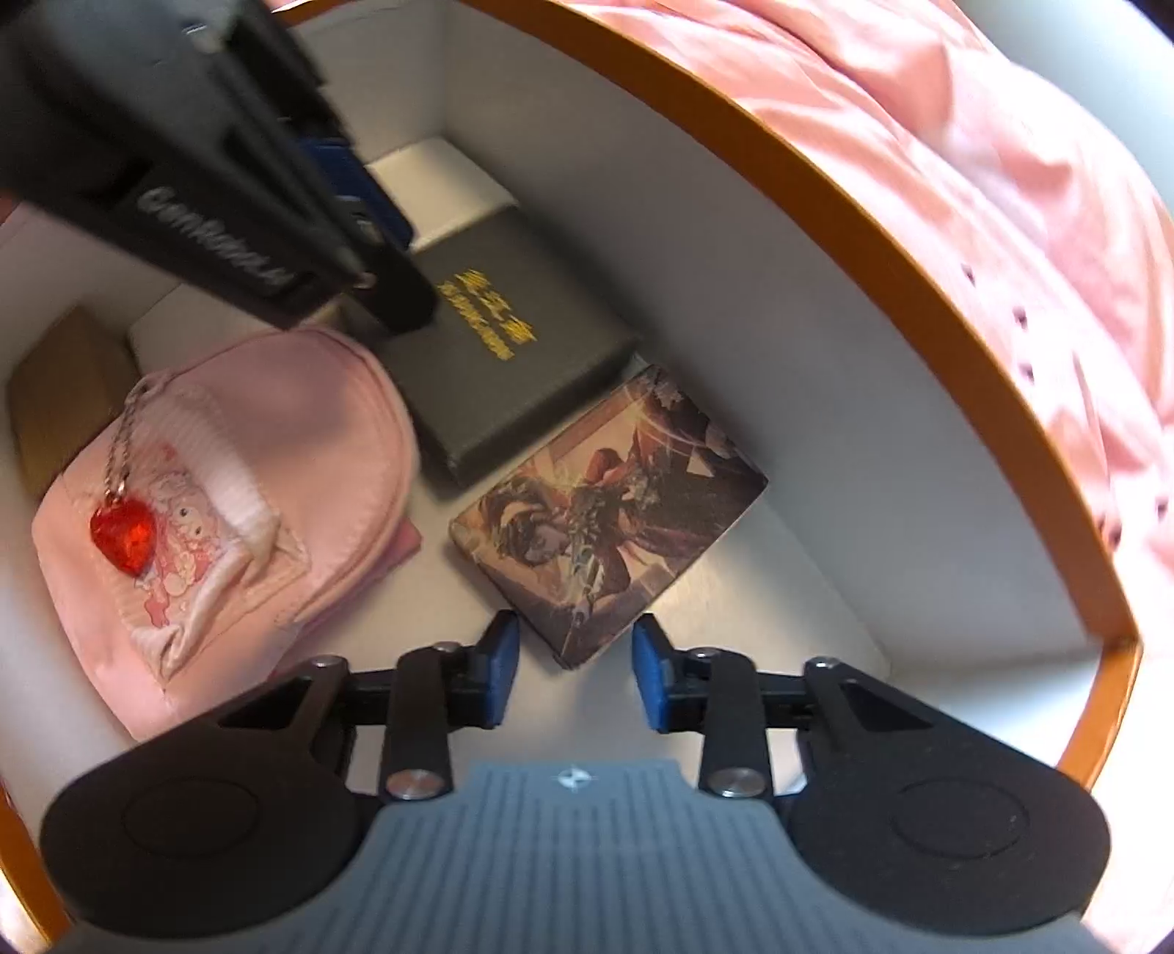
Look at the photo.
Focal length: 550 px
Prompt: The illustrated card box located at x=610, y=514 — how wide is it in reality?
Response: About 2.0 inches.

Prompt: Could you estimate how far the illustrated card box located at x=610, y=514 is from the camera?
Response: About 5.7 inches.

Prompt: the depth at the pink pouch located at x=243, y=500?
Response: About 4.6 inches.

